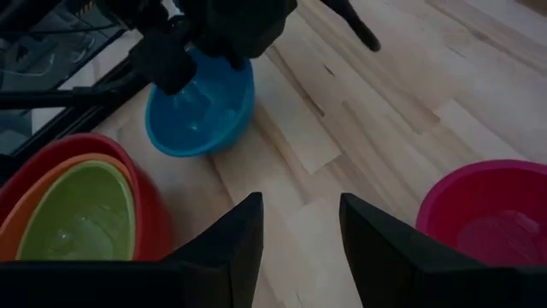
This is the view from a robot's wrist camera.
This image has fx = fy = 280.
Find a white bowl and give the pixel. White bowl not found.
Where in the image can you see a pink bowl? (487,215)
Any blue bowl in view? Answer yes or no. Yes.
